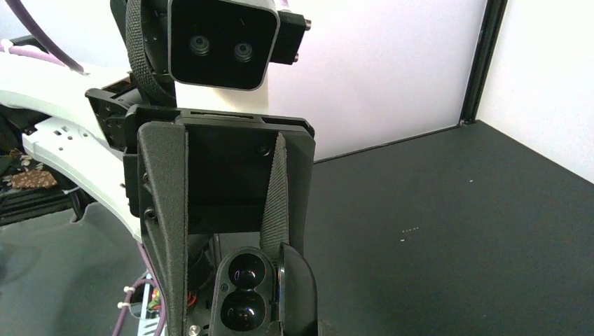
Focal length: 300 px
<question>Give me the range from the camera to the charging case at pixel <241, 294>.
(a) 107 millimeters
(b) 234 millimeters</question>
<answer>a</answer>
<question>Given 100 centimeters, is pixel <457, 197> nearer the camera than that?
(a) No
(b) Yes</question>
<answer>b</answer>
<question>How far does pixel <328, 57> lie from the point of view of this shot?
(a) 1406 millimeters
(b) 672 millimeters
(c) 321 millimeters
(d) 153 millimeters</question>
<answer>b</answer>
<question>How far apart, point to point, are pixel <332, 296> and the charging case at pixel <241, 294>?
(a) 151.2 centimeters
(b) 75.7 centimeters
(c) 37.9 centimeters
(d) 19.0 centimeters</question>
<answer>c</answer>
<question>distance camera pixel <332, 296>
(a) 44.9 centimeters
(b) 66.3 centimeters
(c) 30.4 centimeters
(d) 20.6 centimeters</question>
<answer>a</answer>
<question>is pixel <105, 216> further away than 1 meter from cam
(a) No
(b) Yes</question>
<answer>a</answer>
